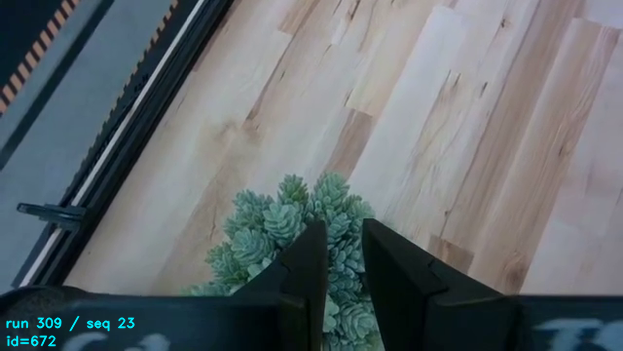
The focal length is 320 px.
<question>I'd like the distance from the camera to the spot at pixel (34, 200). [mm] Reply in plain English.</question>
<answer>Somewhere near 1434 millimeters.</answer>
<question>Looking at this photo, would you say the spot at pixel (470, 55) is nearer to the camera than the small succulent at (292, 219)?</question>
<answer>nope</answer>
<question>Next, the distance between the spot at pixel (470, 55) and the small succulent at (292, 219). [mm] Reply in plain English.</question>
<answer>I'd say 276 millimeters.</answer>
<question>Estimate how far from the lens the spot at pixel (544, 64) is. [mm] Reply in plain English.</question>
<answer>It's roughly 312 millimeters from the lens.</answer>
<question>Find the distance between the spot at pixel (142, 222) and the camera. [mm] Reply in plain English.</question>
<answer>338 millimeters, roughly.</answer>
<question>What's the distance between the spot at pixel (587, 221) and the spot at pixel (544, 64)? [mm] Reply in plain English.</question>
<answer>~157 millimeters</answer>
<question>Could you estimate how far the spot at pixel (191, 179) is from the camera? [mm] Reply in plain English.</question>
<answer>341 millimeters, roughly.</answer>
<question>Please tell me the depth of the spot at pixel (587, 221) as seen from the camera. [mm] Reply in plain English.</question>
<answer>Roughly 273 millimeters.</answer>
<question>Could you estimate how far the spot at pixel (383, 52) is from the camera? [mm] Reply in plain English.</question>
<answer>About 343 millimeters.</answer>
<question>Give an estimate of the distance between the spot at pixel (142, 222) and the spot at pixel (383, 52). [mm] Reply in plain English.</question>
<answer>The distance is about 320 millimeters.</answer>
